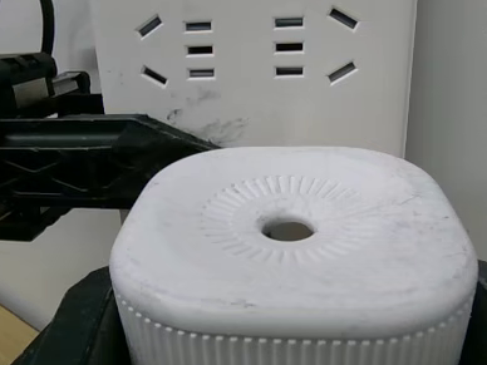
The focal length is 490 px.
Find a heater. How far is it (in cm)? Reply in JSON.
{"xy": [291, 305], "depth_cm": 6.3}
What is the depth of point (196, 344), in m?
0.065
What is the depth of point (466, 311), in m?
0.068
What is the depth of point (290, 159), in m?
0.102
